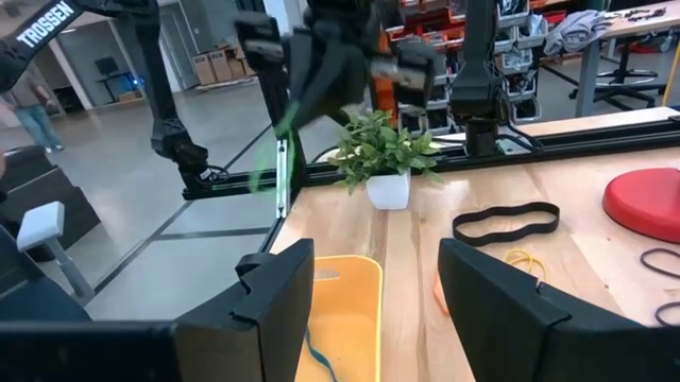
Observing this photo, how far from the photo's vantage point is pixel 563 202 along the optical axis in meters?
0.490

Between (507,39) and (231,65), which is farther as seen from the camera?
(231,65)

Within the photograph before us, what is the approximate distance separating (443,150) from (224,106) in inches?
200.38

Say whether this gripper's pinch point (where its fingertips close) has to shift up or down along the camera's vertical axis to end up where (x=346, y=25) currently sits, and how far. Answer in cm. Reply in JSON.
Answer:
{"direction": "up", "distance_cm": 15.7}

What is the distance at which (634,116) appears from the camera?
668 mm

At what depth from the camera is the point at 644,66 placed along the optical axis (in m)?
3.005

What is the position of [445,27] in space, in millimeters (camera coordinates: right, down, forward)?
(631, -1007, 2077)

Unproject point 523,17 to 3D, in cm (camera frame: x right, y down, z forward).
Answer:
(93.8, -90.7, 176.3)

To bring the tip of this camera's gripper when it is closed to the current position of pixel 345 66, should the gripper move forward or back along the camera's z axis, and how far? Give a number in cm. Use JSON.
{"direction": "forward", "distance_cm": 17.0}

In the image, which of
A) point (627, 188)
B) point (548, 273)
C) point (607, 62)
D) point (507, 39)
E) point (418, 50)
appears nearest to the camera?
point (418, 50)

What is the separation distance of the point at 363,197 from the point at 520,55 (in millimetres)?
1742

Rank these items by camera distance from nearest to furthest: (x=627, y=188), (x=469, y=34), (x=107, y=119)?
(x=627, y=188), (x=469, y=34), (x=107, y=119)

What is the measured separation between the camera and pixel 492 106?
1.844ft

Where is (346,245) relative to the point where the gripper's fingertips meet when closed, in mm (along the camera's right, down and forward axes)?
(-3, 59, 397)

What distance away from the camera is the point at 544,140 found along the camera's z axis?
62.6 centimetres

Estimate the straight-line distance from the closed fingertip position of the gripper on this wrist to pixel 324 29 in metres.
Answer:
0.237

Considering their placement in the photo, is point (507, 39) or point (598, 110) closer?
point (507, 39)

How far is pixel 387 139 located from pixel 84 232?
2.903 meters

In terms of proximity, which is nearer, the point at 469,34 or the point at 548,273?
the point at 548,273

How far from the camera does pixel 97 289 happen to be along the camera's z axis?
191.8cm

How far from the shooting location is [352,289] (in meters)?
0.369

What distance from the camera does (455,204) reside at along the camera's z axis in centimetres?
54.2

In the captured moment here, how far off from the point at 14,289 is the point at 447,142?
140.9 centimetres

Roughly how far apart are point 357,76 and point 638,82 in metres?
3.367

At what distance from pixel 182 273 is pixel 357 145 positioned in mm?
1704

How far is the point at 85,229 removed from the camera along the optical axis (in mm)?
2573

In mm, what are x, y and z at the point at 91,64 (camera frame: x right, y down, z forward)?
(-3662, -1885, 4991)
